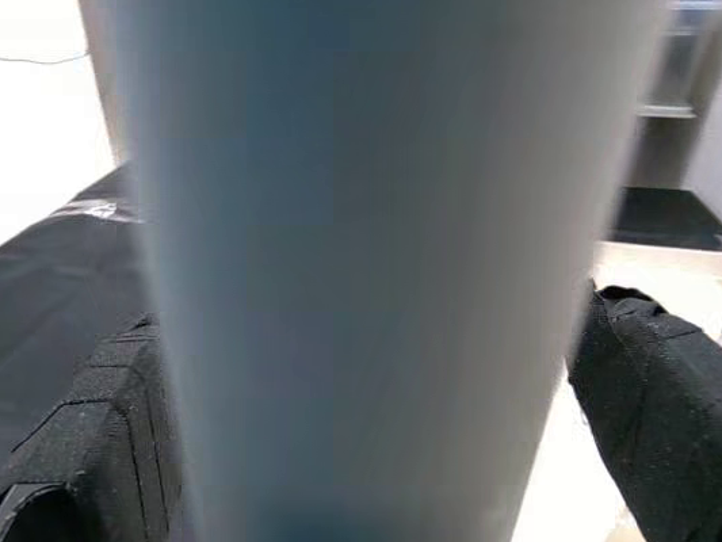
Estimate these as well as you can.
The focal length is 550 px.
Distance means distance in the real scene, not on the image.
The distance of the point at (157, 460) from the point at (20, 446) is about 1.7 centimeters.
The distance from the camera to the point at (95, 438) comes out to 6.2 centimeters.
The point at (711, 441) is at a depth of 6.5 centimeters.
